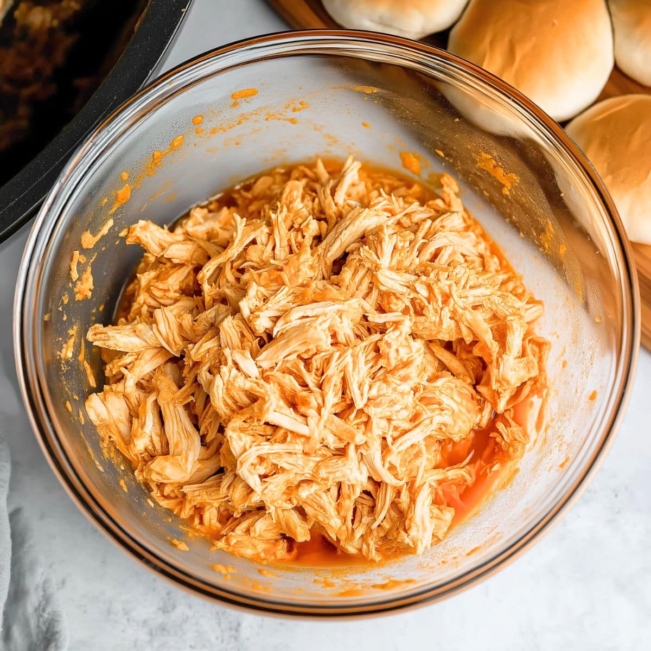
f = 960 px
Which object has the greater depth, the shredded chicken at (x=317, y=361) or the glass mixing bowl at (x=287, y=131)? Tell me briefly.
I think the glass mixing bowl.
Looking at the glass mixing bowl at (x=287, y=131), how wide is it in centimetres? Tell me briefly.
25.3 centimetres, roughly.
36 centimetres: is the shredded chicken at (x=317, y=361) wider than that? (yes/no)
no
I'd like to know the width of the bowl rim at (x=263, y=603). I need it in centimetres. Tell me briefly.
My estimate is 24.9 centimetres.
